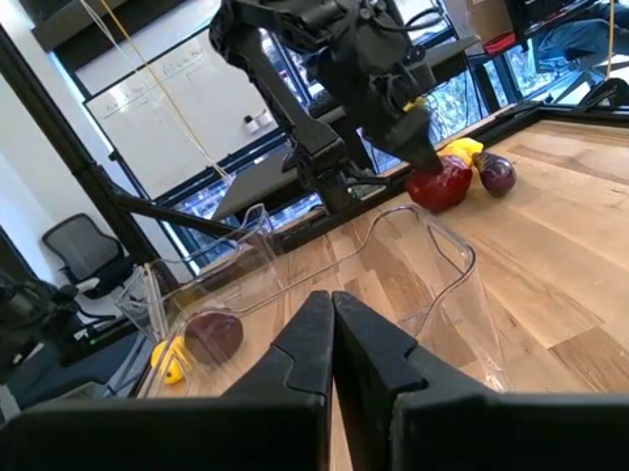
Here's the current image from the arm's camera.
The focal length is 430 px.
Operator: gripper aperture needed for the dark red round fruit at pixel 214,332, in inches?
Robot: 3 in
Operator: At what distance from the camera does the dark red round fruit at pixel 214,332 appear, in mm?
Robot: 523 mm
